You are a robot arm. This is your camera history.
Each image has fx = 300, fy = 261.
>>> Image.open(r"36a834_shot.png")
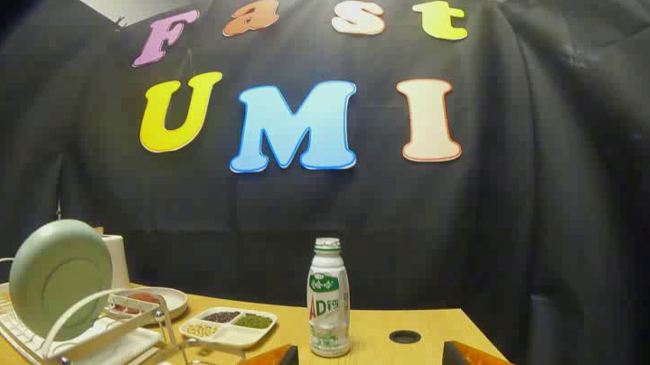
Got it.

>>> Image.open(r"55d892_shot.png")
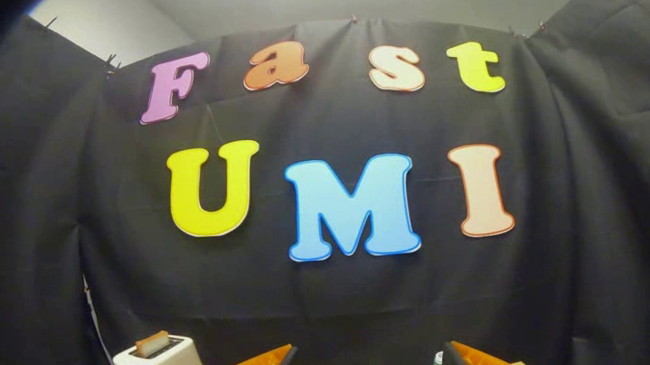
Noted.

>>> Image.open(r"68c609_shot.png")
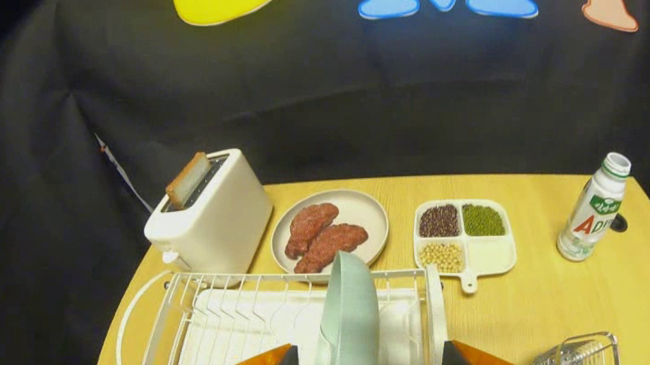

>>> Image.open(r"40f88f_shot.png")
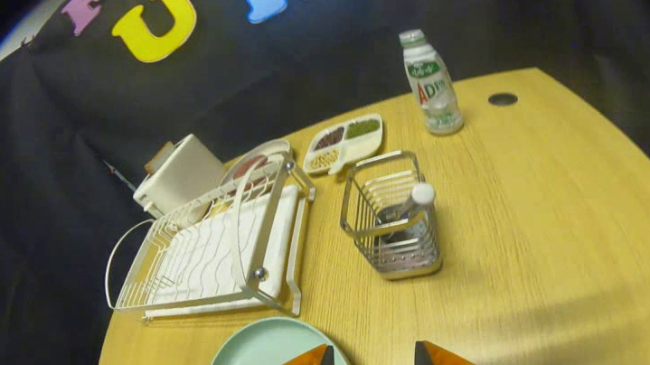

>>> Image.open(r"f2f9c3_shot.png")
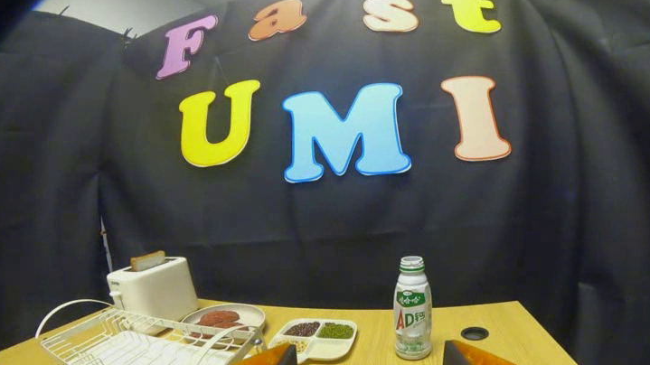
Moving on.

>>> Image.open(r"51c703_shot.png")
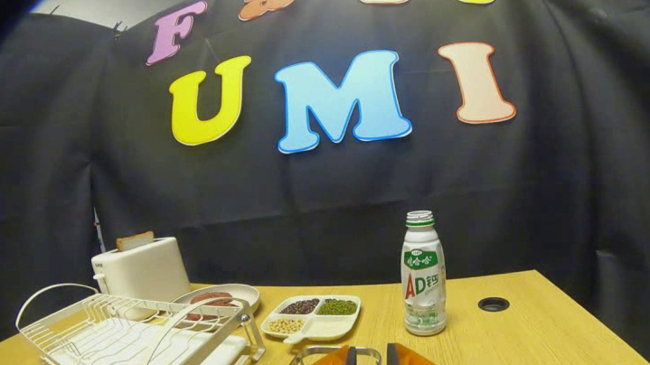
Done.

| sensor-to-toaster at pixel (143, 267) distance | 514 mm |
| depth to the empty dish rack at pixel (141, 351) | 309 mm |
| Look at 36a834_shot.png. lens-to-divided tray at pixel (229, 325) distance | 445 mm |
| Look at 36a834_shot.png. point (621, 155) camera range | 399 mm |
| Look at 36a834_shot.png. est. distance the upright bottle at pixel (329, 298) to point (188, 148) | 699 mm |
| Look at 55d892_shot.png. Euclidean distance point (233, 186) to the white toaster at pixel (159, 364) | 567 mm |
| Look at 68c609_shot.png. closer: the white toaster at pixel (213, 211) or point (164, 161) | the white toaster at pixel (213, 211) |
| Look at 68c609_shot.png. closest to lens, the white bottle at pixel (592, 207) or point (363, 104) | the white bottle at pixel (592, 207) |
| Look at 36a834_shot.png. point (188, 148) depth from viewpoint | 836 mm |
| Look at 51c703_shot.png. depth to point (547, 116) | 606 mm |
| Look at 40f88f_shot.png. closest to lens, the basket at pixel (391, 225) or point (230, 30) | the basket at pixel (391, 225) |
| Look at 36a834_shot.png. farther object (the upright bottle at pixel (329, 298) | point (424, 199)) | point (424, 199) |
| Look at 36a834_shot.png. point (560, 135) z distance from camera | 578 mm |
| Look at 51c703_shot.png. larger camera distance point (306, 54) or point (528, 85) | point (306, 54) |
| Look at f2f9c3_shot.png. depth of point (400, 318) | 399 mm |
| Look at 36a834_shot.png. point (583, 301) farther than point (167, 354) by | 88 mm |
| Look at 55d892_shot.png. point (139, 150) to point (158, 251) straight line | 410 mm |
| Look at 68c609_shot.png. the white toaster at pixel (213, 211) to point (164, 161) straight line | 486 mm |
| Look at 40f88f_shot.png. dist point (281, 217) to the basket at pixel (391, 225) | 238 mm |
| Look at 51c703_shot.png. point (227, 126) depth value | 829 mm |
